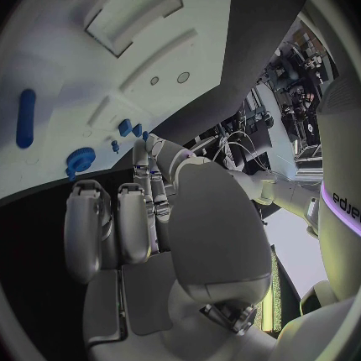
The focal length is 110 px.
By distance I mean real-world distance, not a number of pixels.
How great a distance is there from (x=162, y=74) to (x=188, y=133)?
39.9 cm

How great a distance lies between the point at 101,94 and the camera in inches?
4.10

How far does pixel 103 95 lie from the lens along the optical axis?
108 mm

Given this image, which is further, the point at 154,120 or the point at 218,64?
the point at 154,120

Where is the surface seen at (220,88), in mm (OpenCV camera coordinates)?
(106, -197, 254)

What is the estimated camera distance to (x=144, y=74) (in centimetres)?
11.2

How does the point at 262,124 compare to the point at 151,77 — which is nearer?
the point at 151,77

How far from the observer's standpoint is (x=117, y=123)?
0.548ft

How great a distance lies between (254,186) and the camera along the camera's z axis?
0.387 m

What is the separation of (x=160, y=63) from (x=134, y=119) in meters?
0.100

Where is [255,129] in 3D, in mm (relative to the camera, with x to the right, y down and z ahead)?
(1021, -568, 1283)

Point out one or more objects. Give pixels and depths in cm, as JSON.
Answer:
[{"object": "gear", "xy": [81, 158], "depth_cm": 16.5}]

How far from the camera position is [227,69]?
0.185m

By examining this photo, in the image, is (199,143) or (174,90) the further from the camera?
(199,143)

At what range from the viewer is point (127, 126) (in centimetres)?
17.1

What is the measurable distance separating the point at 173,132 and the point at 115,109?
27.7cm

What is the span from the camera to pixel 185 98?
0.735 feet

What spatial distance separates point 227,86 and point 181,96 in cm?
15.5
